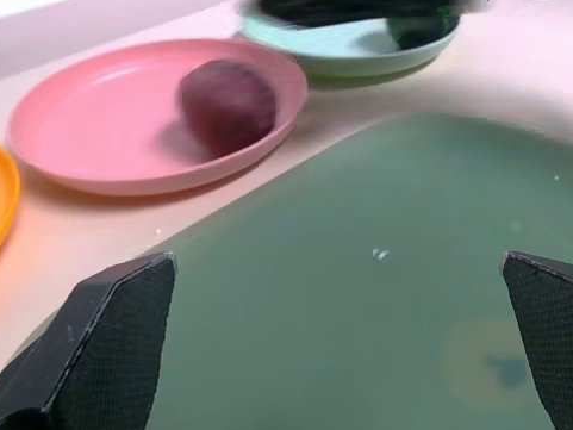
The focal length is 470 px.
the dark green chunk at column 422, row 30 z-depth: 0.373 meters
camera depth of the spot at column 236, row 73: 0.279 meters
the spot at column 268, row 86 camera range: 0.288 meters
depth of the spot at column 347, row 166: 0.282 meters
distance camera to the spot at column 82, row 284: 0.077 meters
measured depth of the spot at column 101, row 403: 0.066 meters
